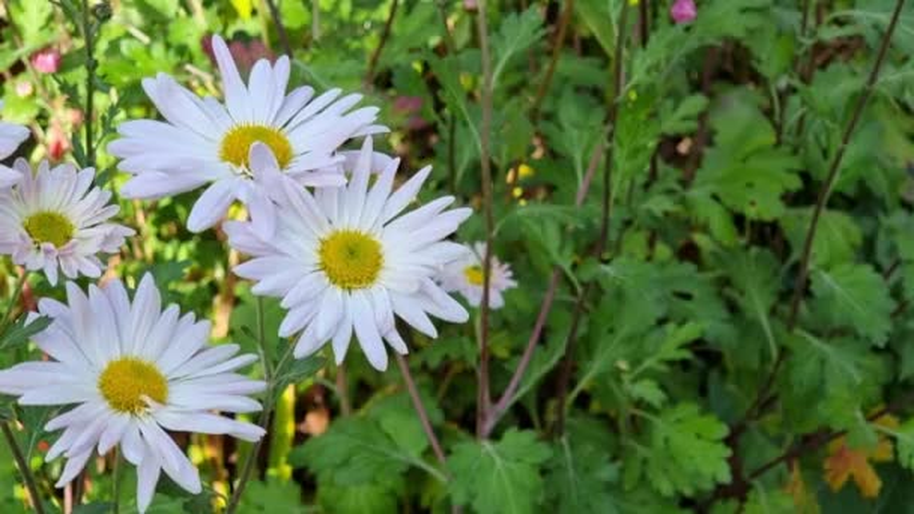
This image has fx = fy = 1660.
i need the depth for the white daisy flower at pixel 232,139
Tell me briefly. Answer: Its depth is about 0.392 m.
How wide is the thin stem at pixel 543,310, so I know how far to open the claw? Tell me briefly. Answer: I'd estimate 0.003 m.
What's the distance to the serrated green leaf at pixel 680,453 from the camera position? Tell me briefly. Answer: Roughly 0.560 m from the viewpoint.
